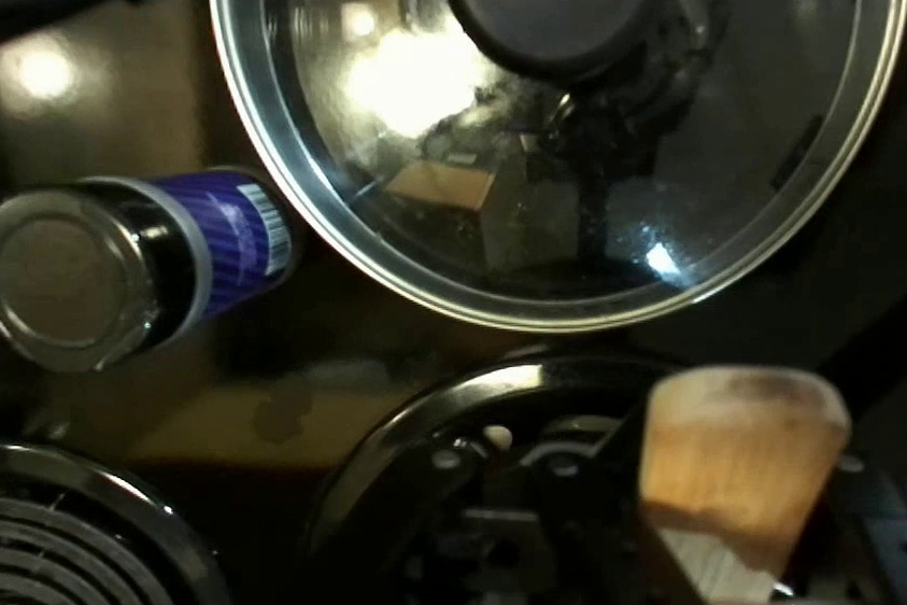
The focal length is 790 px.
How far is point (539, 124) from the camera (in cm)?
27.6
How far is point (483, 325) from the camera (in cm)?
29.8
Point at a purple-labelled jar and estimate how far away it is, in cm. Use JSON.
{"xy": [116, 258], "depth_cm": 18.4}
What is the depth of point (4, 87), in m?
0.284
